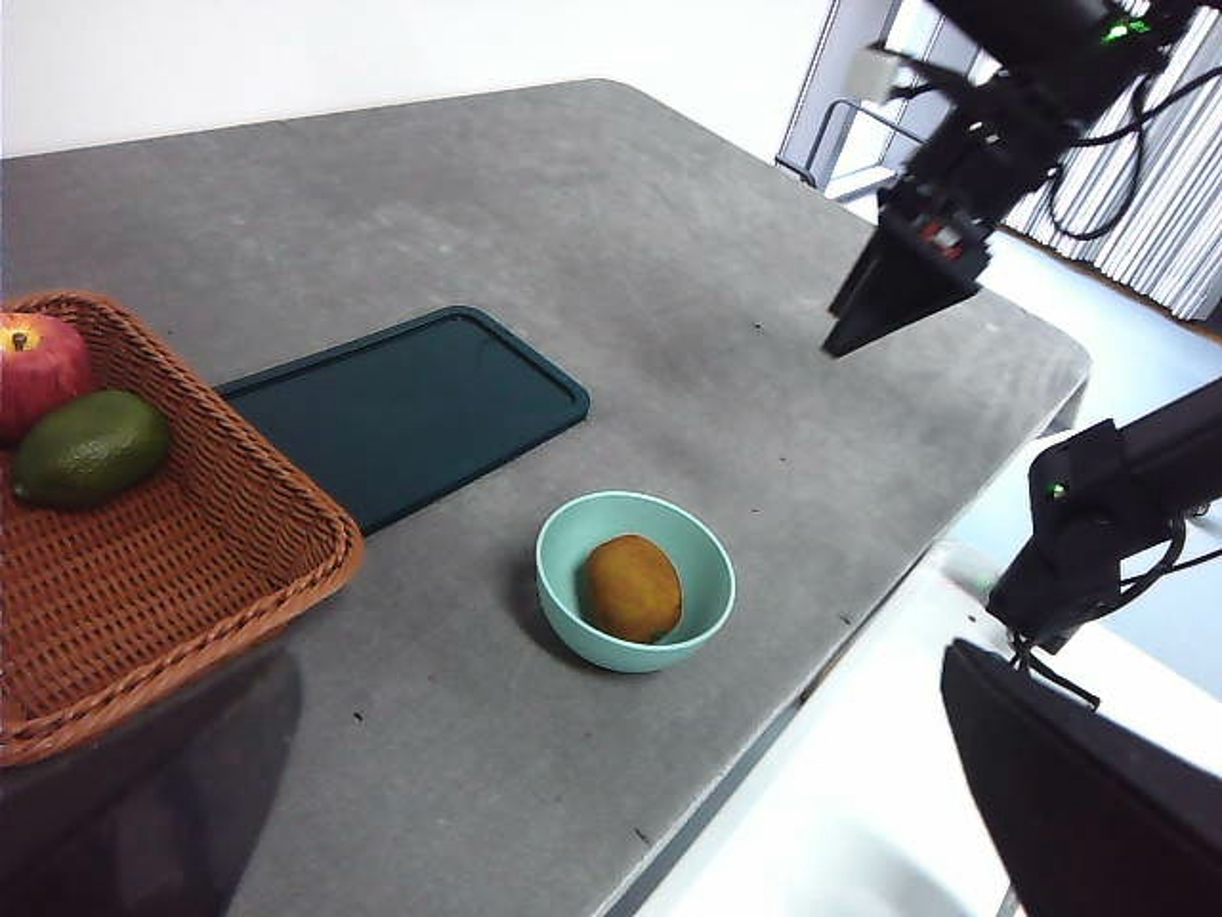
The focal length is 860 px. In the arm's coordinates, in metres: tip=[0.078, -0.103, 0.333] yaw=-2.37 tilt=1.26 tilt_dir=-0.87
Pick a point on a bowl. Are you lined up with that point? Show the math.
Bowl: pixel (634, 652)
Where the gripper would land, going straight down: below the picture
Error right in the picture ≈ 0.063 m
Error up in the picture ≈ 0.224 m
Picture right, in the arm's axes = (cos(yaw), sin(yaw)) = (cos(-2.37), sin(-2.37)) = (-0.717, -0.697)
Picture up, in the arm's axes = (-sin(yaw), cos(yaw)) = (0.697, -0.717)
Move = error right · picture right + error up · picture up = 0.063 · (-0.717, -0.697) + 0.224 · (0.697, -0.717) = (0.111, -0.205) m
Goal = tip + move = (0.078, -0.103) + (0.111, -0.205) = (0.189, -0.308) m
Length of the move = √(0.111² + (-0.205)²) = 0.233 m
Lined up (within 0.02 m)? 0.233 ≥ 0.02, so no
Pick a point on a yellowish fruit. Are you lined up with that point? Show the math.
Yellowish fruit: pixel (631, 587)
Where the gripper would land, going straight down: below the picture
Error right in the picture ≈ 0.061 m
Error up in the picture ≈ 0.271 m
Picture right, in the arm's axes = (cos(yaw), sin(yaw)) = (cos(-2.37), sin(-2.37)) = (-0.717, -0.697)
Picture up, in the arm's axes = (-sin(yaw), cos(yaw)) = (0.697, -0.717)
Move = error right · picture right + error up · picture up = 0.061 · (-0.717, -0.697) + 0.271 · (0.697, -0.717) = (0.145, -0.237) m
Goal = tip + move = (0.078, -0.103) + (0.145, -0.237) = (0.223, -0.340) m
Length of the move = √(0.145² + (-0.237)²) = 0.278 m
Lined up (within 0.02 m)? 0.278 ≥ 0.02, so no
